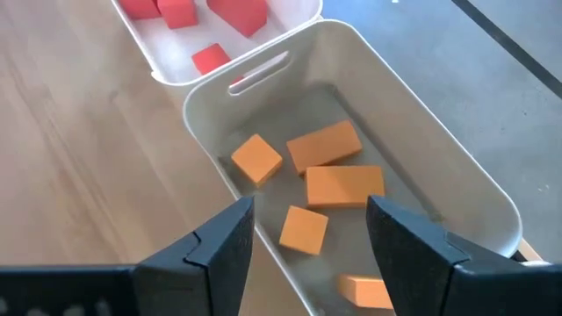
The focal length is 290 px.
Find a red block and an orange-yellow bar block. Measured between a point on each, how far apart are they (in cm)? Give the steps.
Red block: pixel (242, 13), depth ≈ 28.5 cm
Orange-yellow bar block: pixel (340, 184), depth ≈ 22.1 cm
Gap in the image plane ≈ 18.7 cm
Depth gap = 28.5 - 22.1 = 6.4 cm
Distance = √(gap in the image plane² + depth gap²) = √(18.7² + 6.4²) = 19.8 cm
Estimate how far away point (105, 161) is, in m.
0.256
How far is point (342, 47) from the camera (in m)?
0.222
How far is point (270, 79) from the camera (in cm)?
23.2
